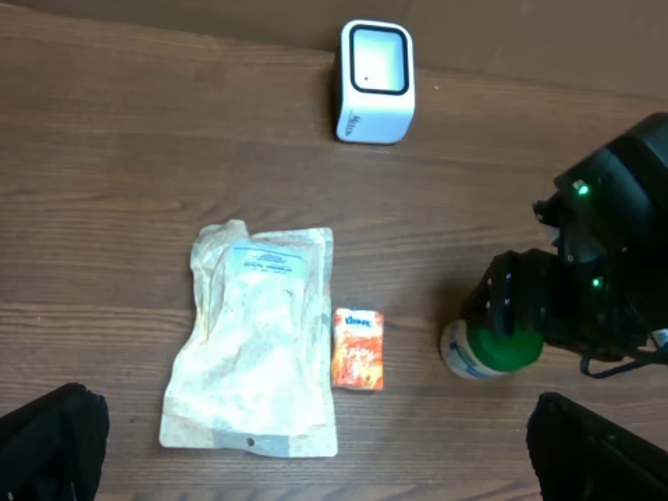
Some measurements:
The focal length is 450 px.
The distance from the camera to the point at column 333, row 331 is 442 mm.
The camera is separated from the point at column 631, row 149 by 260 mm.
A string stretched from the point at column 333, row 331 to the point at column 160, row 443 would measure 185 mm.
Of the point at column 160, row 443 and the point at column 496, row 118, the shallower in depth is the point at column 160, row 443.
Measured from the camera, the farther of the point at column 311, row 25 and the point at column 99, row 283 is the point at column 311, row 25.
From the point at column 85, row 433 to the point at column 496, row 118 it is 661 mm.
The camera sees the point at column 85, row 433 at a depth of 90 mm.
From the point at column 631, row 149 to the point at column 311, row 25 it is 454 mm.
